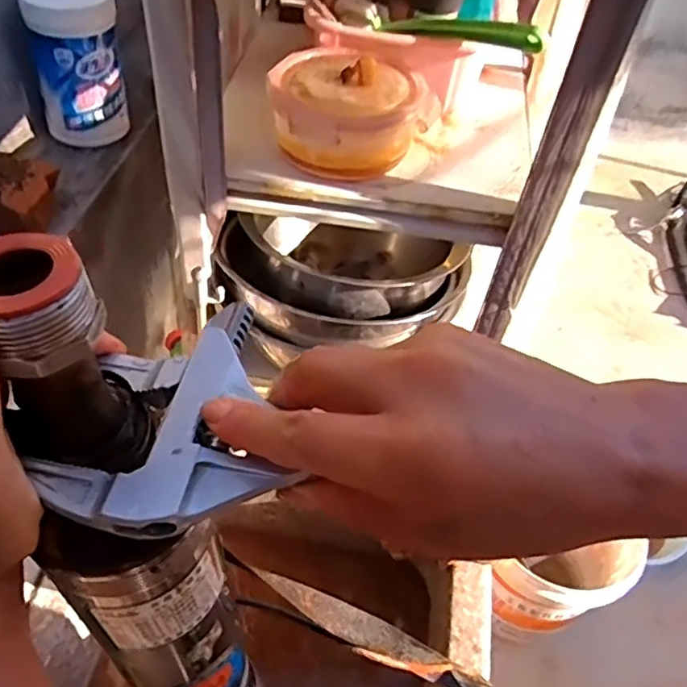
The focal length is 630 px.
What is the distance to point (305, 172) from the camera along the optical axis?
0.604m

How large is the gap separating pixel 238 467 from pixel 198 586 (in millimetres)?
108

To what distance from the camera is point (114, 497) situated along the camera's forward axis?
207 mm

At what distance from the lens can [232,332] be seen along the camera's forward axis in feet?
0.874

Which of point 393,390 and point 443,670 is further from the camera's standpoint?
point 443,670

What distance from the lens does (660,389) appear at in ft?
0.748

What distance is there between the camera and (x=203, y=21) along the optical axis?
1.616ft

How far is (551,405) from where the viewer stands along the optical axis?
19.9cm

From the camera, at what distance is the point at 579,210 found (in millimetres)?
2352

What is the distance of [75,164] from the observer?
742 millimetres

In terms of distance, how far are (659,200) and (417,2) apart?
208.9cm

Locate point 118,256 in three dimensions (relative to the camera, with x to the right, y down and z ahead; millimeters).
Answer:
(-286, -107, 789)

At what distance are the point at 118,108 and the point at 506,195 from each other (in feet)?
1.544

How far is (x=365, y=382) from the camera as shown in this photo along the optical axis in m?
0.200

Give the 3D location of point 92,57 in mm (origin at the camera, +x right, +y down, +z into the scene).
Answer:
(-279, -312, 713)

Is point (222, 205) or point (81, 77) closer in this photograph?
point (222, 205)

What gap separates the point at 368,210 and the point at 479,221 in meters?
0.100

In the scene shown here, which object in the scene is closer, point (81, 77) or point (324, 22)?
point (324, 22)

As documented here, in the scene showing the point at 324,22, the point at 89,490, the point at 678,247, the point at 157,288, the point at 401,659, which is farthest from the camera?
the point at 678,247

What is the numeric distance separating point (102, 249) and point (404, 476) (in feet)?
2.137

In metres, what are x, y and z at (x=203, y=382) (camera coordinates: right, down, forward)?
(-0.056, 0.016, 0.244)

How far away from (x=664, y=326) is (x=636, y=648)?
103.1 centimetres

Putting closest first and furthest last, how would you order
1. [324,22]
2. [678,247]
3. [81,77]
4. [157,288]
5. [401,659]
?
[401,659] → [324,22] → [81,77] → [157,288] → [678,247]
